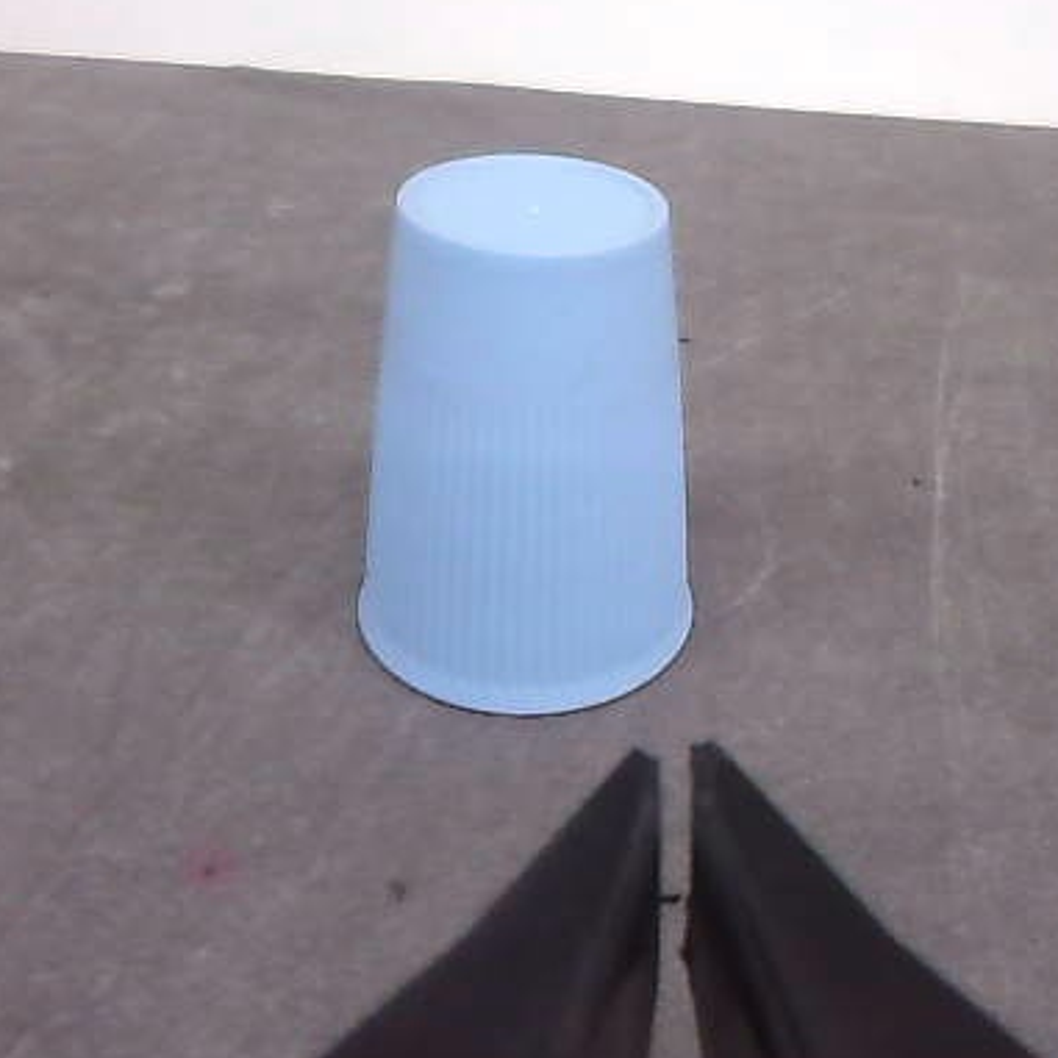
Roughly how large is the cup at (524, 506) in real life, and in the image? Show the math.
True size: about 12.6 cm
Edges: (524, 154), (524, 715)
Size in the image = 715 - 154 = 561 px
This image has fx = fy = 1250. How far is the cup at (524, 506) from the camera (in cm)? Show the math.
Depth = focal length * true size / size in the image = 1250 * 12.6 / 561 = 28.1 cm
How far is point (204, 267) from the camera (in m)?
0.467
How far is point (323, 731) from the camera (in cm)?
27.7
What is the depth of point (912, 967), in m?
0.071
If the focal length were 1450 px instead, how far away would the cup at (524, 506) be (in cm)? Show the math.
Depth = focal length * true size / size in the image = 1450 * 12.6 / 561 = 32.6 cm
